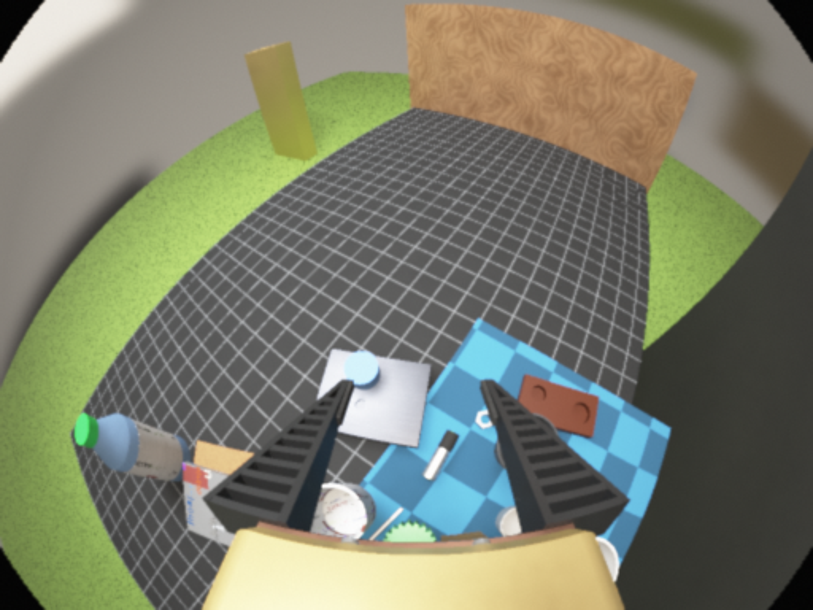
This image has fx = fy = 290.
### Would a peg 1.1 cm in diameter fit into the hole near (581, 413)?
yes

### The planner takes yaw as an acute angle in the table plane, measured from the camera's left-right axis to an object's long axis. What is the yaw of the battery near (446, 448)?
60 deg

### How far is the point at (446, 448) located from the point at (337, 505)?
11.6 cm

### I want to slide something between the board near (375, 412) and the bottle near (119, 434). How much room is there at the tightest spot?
17.1 cm

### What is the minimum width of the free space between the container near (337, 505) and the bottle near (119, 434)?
17.4 cm

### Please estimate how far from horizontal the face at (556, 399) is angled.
0 deg

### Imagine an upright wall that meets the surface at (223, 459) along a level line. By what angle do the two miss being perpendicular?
0 deg

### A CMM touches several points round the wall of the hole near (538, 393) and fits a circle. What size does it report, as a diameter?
1.8 cm

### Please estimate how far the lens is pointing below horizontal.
57 deg

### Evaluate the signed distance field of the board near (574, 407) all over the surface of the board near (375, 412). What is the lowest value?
9.0 cm

